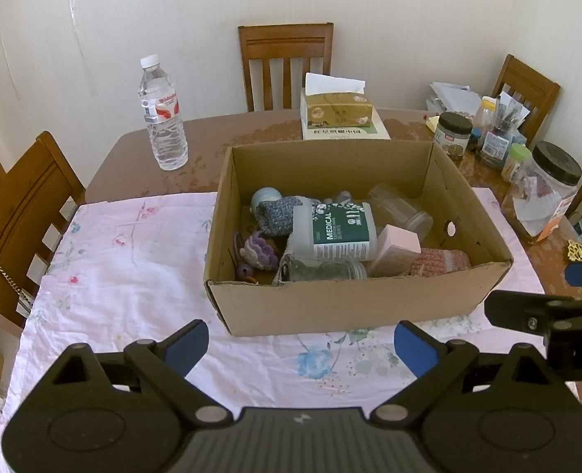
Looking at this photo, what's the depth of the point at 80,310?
13.0 in, roughly.
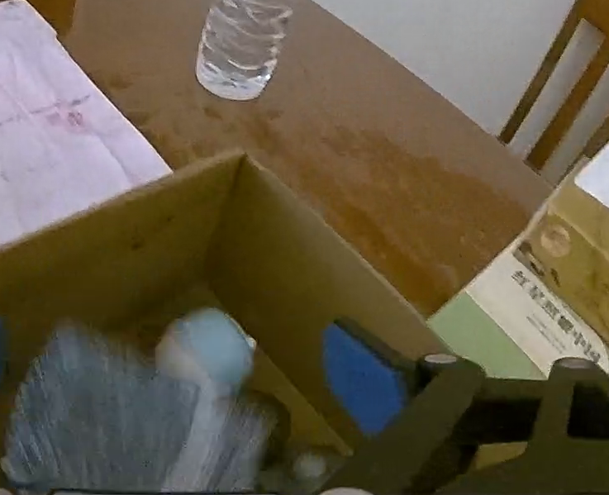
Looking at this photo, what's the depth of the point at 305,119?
19.3 in, roughly.
